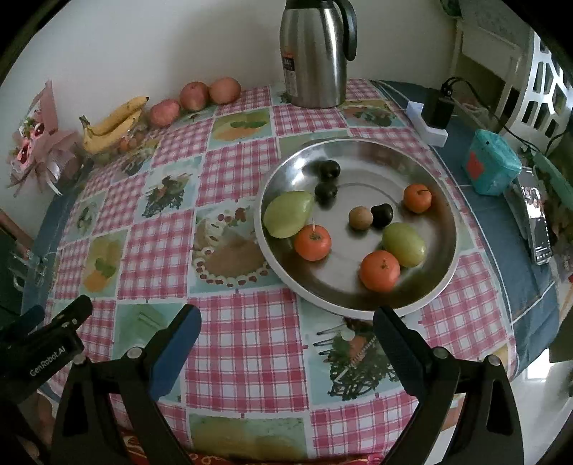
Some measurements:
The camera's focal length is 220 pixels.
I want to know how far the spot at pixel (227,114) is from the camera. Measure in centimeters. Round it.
39 centimeters
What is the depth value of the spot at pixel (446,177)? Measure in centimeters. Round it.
26 centimeters
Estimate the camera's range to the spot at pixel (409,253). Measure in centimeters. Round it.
19 centimeters
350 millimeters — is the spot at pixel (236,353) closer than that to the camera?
yep
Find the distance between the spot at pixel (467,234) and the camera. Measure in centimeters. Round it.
22 centimeters
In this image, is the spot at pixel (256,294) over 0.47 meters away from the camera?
nope
